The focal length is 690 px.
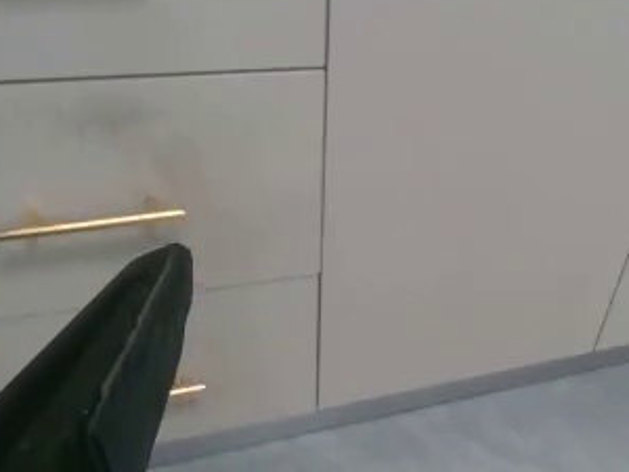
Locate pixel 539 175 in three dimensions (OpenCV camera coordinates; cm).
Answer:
(25.8, -7.0, 76.5)

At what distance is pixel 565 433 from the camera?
97.0 centimetres

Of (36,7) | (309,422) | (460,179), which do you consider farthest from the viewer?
(309,422)

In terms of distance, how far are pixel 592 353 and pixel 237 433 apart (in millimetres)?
562

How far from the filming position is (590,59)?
687 millimetres

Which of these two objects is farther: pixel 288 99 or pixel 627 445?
pixel 627 445

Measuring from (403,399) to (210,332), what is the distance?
34.2cm

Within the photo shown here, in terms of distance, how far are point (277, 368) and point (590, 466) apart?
1.572ft

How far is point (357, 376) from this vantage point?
90.1 centimetres

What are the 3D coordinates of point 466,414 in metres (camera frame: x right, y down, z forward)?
(0.227, 0.265, 0.990)

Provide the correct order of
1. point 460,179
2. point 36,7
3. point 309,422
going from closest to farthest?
point 36,7 < point 460,179 < point 309,422

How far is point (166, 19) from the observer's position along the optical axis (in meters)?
0.56

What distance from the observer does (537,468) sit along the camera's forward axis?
0.93m

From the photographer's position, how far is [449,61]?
648 mm

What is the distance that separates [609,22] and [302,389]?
0.56 metres

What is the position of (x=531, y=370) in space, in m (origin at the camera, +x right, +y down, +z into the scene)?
(0.342, 0.211, 1.037)

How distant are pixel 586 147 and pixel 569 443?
459 mm

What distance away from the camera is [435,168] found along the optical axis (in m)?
0.72

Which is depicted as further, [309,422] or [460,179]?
[309,422]

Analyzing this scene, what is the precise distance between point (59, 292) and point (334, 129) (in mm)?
306

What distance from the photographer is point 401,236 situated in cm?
76.4

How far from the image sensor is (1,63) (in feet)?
1.81
